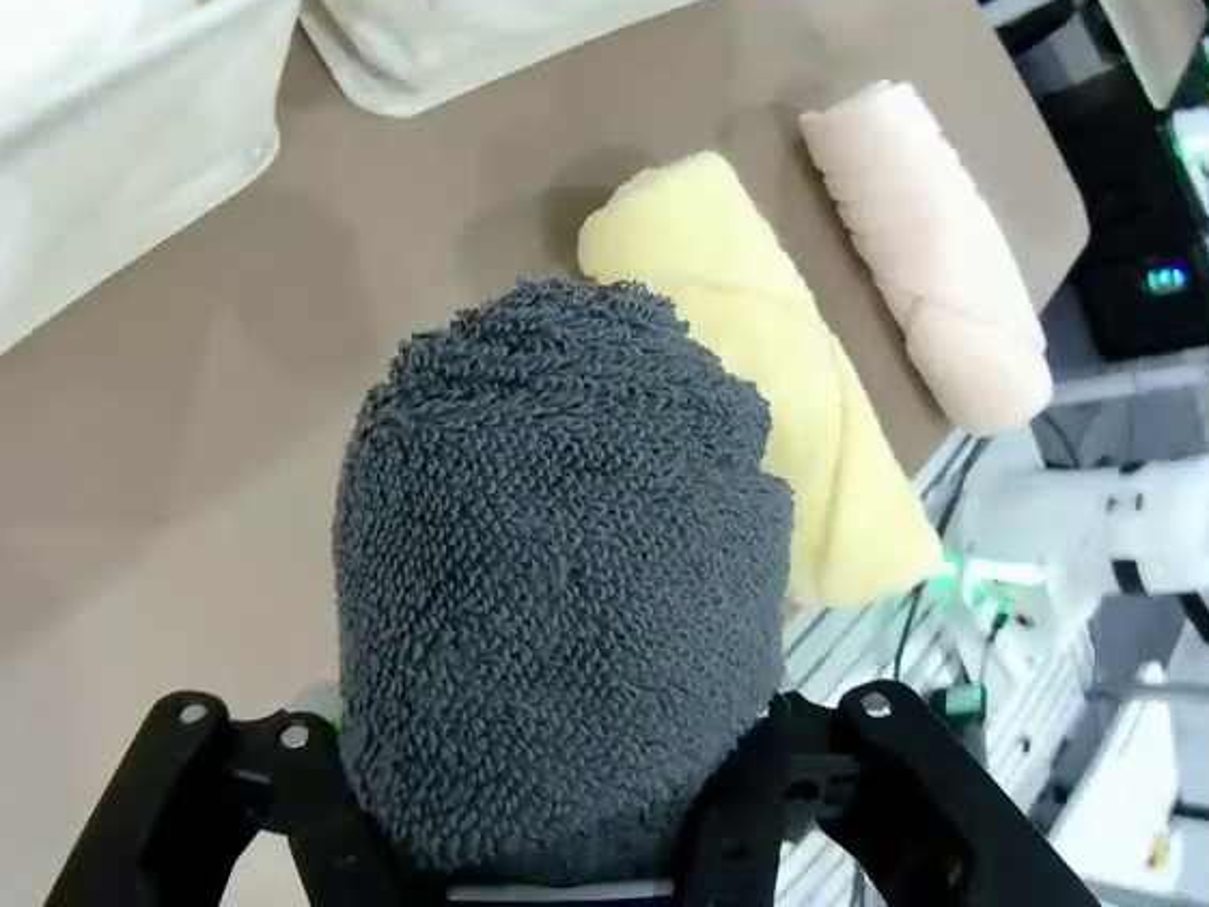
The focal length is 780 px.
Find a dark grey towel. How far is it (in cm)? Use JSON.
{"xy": [561, 528], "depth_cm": 9.4}
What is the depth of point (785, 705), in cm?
10.2
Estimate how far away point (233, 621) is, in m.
0.281
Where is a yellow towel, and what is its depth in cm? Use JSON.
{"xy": [682, 229], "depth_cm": 30.9}
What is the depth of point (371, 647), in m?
0.093
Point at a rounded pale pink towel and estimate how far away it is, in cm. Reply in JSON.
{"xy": [921, 222], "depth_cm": 38.6}
